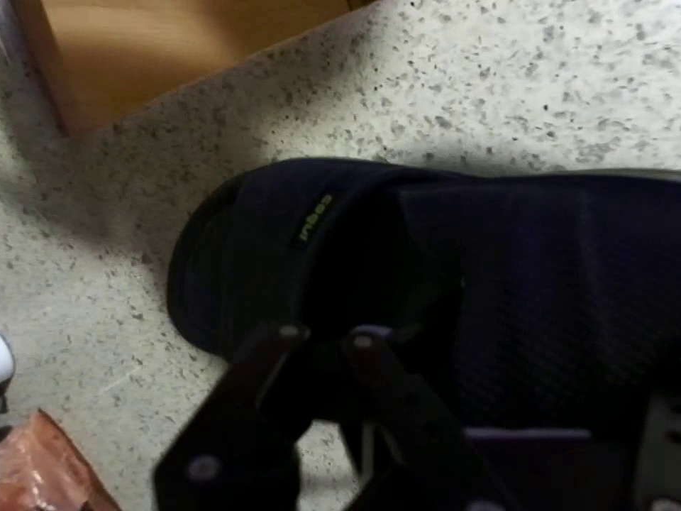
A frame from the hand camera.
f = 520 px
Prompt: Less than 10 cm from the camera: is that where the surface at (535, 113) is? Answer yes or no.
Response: No

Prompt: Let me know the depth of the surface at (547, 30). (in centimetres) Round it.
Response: 26 cm

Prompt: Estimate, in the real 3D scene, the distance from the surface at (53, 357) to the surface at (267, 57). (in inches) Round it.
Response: 16 in

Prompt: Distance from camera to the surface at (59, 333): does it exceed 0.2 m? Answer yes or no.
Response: Yes

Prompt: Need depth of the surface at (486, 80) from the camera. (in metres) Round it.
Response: 0.28 m

